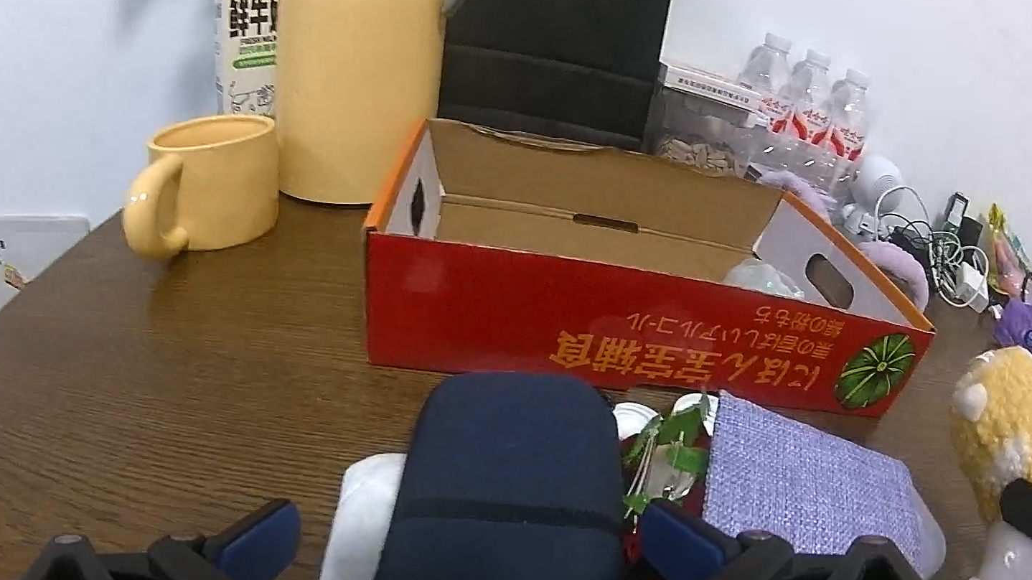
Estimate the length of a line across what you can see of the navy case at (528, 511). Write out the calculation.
Physical size ≈ 6.8 cm
Edges: (393, 513), (622, 510)
Size in pixels = √((622 - 393)² + (513 - 510)²) = 229 px
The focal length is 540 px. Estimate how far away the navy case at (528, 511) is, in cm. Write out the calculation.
Depth = focal length · physical size / size in pixels = 540 · 6.8 / 229 = 16.0 cm
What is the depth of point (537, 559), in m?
0.136
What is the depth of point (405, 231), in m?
0.273
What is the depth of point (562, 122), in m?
0.492
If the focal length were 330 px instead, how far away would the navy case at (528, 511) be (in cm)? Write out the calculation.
Depth = focal length · physical size / size in pixels = 330 · 6.8 / 229 = 9.8 cm
